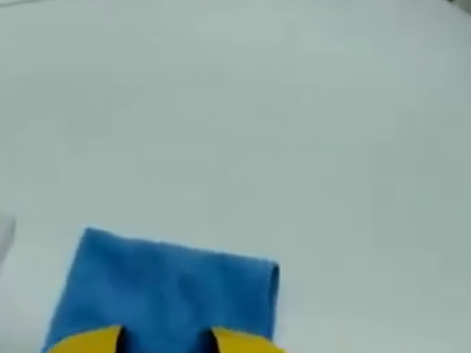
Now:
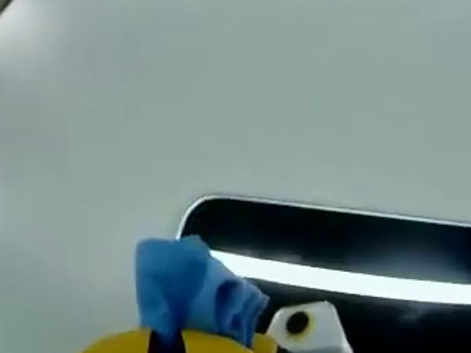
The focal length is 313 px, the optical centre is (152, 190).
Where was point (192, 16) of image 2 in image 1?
out of view
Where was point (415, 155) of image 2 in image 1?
out of view
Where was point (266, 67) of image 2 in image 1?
out of view
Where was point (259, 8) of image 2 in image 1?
out of view
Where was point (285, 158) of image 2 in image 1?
out of view
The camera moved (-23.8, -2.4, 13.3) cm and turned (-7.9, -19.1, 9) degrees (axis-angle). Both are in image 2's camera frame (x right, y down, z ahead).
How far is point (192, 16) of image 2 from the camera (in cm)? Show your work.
Same point in image 1: out of view, so can't triangulate
Depth ≈ 23.7 cm
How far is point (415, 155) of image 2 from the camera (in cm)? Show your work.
Same point in image 1: out of view, so can't triangulate
Depth ≈ 11.8 cm
